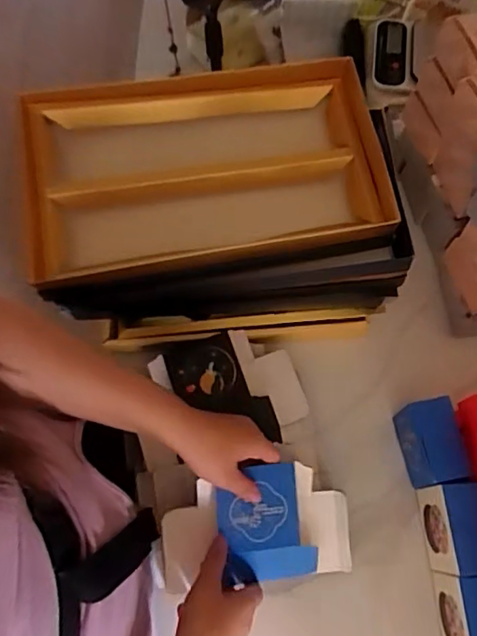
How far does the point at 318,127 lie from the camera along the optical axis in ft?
2.144

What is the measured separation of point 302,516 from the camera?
0.579 metres

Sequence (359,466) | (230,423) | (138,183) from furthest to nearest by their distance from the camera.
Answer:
(359,466) → (138,183) → (230,423)

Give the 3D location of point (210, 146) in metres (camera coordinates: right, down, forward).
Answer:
(-0.034, -0.211, 0.652)

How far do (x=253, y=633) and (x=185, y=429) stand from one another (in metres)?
0.262

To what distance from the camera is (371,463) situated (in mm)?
659

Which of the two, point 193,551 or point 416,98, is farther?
point 416,98

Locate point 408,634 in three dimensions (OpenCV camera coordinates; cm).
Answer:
(18.4, 34.0, 59.8)

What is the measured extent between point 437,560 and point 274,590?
7.25 inches

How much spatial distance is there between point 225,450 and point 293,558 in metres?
0.150

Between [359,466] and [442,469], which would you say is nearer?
[442,469]

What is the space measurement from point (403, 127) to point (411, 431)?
1.362ft

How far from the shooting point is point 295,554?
1.889 ft

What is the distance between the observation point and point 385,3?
849 mm

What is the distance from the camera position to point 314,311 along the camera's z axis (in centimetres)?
68.1

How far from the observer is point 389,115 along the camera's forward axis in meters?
0.772

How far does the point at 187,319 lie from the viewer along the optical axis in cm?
68.8

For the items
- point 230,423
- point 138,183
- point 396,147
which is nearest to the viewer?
point 230,423

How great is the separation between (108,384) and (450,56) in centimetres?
52.9

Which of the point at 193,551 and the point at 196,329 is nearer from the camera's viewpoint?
the point at 193,551

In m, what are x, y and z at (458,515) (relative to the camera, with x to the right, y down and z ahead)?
(0.225, 0.201, 0.558)

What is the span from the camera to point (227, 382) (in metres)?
0.658

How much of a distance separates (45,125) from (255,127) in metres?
0.245
